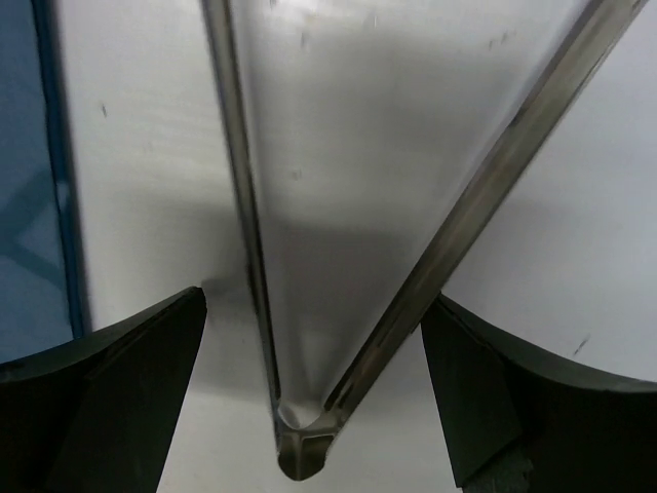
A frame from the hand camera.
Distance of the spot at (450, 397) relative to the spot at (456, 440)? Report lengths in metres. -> 0.011 metres
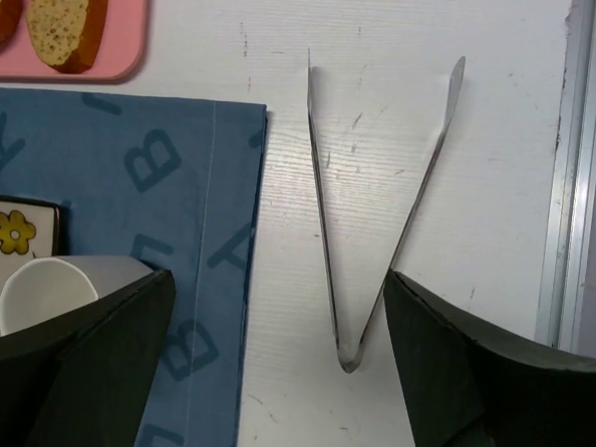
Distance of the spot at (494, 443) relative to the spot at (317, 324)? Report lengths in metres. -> 0.286 metres
